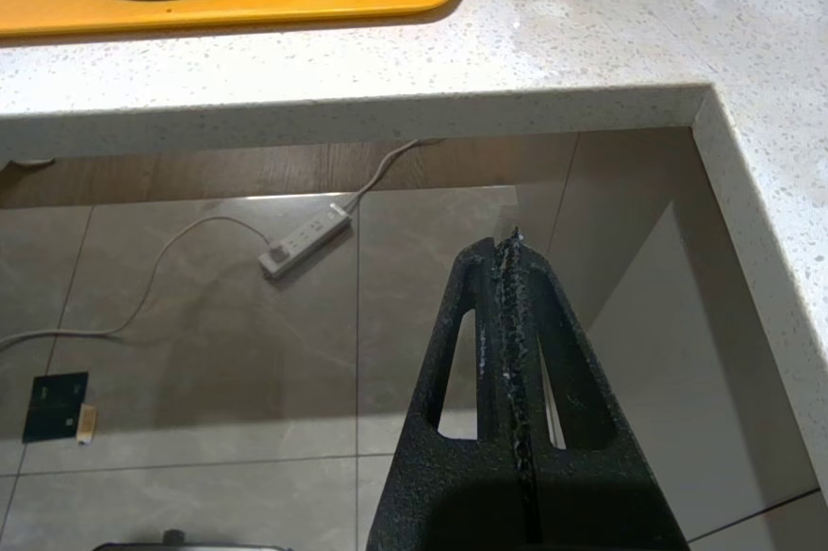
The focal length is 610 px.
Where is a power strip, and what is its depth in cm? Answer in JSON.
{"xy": [322, 227], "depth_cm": 130.5}
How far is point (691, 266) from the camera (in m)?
0.46
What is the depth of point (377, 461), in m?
1.09
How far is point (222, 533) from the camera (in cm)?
102.5
